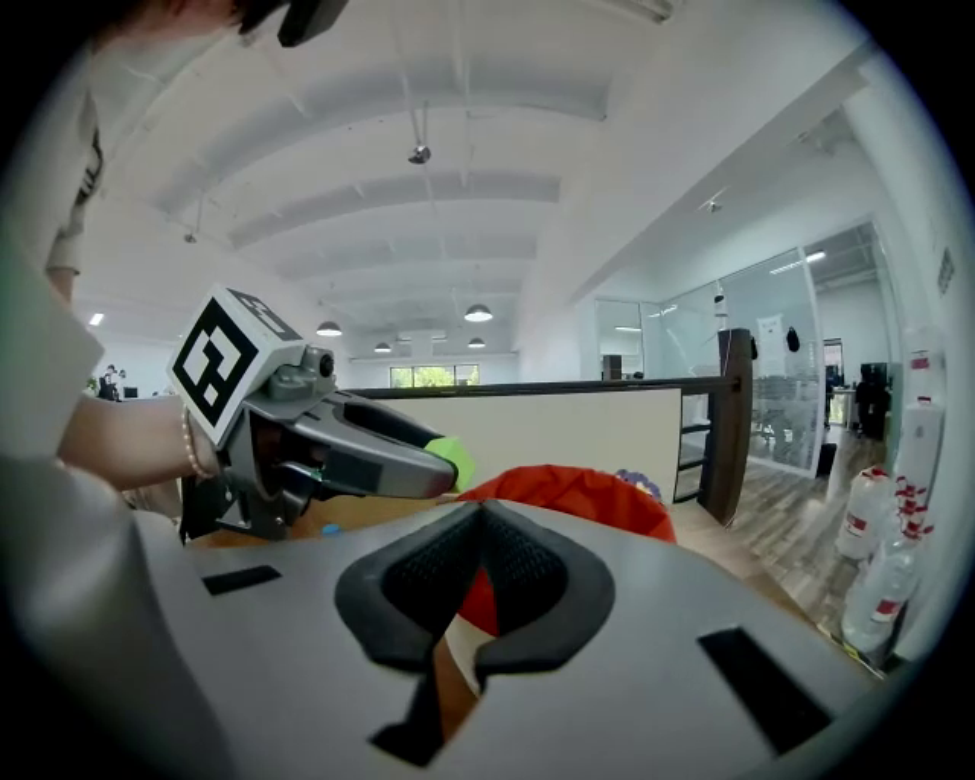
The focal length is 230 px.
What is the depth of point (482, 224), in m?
3.248
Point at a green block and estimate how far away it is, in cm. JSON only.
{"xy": [448, 448], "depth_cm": 15.0}
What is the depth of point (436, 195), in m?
2.640
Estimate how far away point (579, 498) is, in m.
0.226
